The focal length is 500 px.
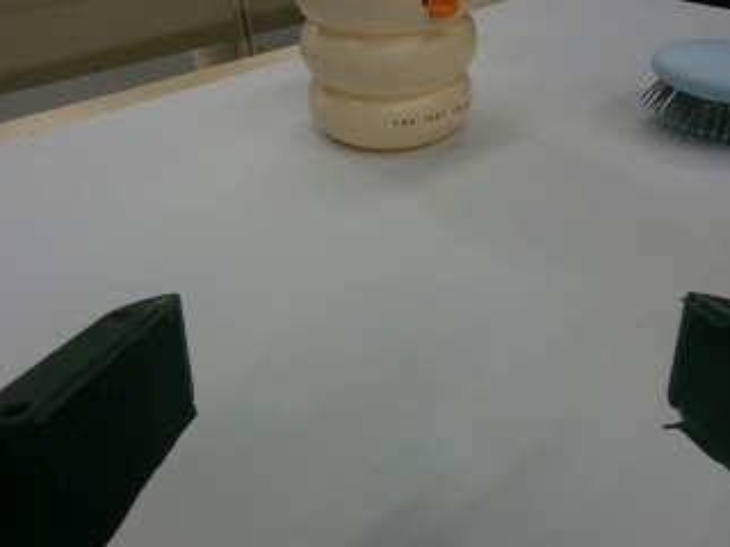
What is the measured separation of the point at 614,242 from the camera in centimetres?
22.5

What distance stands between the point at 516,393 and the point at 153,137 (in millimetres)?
282

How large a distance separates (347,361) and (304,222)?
0.092 metres

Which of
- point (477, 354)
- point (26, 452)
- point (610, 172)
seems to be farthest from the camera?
point (610, 172)

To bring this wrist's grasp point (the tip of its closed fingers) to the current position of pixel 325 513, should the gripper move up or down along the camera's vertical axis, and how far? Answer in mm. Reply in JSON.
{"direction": "down", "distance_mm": 62}

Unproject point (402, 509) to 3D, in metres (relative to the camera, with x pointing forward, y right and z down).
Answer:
(0.142, 0.011, 0.068)

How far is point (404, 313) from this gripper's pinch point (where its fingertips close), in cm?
8.8

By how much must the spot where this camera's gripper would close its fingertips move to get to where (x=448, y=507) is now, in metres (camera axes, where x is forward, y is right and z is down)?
(0.028, 0.009, 0.060)

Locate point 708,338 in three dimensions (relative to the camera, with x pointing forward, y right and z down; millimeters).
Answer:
(75, 54, 10)

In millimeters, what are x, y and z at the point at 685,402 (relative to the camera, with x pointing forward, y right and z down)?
(81, 54, 22)

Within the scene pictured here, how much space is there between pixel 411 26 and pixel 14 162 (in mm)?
257

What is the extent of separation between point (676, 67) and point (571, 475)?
25.8 cm

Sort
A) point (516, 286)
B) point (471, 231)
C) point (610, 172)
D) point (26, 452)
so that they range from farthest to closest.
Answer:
point (610, 172) > point (471, 231) > point (516, 286) > point (26, 452)

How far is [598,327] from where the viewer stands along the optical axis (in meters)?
0.188

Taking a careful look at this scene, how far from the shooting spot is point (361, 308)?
0.667 feet

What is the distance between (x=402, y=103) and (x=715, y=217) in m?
0.170

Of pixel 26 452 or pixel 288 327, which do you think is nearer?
pixel 26 452

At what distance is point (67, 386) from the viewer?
6.4 cm

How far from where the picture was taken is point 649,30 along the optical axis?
0.442 m

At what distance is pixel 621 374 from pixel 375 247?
0.383 ft

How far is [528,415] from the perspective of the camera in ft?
0.529

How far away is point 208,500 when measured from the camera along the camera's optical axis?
14.8 cm

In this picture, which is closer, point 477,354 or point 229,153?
point 477,354

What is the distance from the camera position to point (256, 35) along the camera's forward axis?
5.116ft

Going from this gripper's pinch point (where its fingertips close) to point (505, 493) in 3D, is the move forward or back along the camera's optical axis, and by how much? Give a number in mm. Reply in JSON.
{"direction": "forward", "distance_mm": 30}

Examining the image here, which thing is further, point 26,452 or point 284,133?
point 284,133

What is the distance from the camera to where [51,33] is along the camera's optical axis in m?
1.416
